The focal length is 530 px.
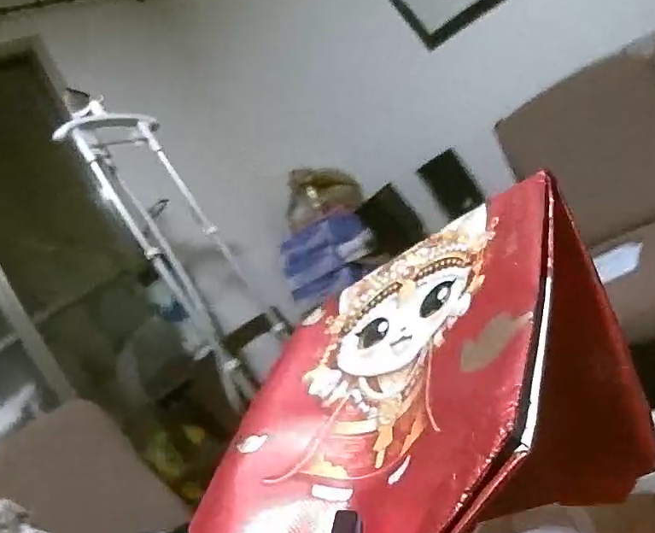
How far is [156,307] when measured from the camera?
145.9 centimetres

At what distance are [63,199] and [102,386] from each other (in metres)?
0.702

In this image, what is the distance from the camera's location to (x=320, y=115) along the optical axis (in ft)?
7.008

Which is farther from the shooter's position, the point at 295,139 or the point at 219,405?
the point at 295,139

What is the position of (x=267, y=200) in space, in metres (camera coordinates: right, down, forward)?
(-0.253, -0.284, 2.210)

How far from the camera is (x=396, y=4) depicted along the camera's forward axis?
183.8 centimetres

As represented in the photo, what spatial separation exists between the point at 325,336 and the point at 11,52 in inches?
89.62

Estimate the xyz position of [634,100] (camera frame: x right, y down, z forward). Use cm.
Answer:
(87.4, -54.8, 132.5)

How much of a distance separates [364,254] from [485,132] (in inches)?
24.64

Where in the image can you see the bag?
[404, 406]

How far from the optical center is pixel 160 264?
117.5 centimetres

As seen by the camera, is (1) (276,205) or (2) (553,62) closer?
(2) (553,62)

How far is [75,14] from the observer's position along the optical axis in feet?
6.884

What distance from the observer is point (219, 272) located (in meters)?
1.909

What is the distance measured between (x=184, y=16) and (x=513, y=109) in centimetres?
164.0

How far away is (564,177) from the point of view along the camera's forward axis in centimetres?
152.4

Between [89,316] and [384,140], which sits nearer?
[89,316]

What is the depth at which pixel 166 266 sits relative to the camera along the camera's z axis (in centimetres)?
125.2
